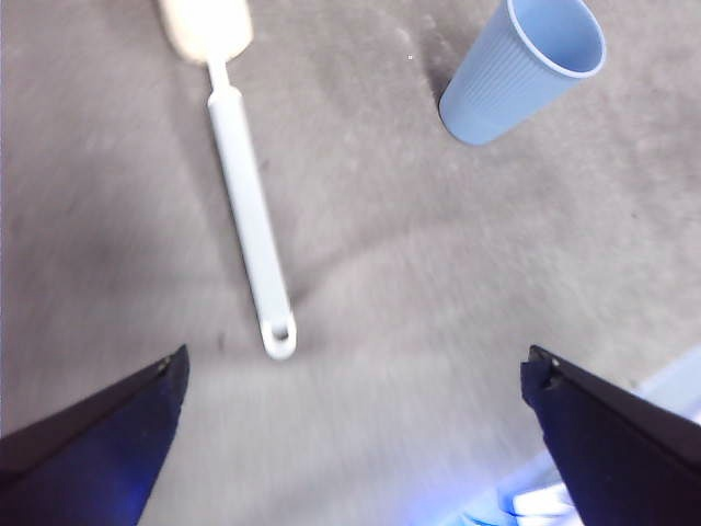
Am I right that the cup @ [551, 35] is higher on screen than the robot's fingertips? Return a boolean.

True.

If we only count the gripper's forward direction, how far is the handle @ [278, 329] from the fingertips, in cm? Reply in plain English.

Moving straight along its axis, the tool tip reaches the level of the handle @ [278, 329] after 15.3 centimeters.

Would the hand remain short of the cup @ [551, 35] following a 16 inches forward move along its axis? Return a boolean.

false

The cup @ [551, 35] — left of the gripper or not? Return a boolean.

false

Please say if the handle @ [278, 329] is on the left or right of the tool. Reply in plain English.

For alignment with the handle @ [278, 329], the direction of travel is left.

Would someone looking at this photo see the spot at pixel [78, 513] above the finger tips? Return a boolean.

False.

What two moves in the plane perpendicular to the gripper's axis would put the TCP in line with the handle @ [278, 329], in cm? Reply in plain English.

To line the gripper up with the handle @ [278, 329] in its own frame, it should move 4.8 centimeters left and 7.1 centimeters down.

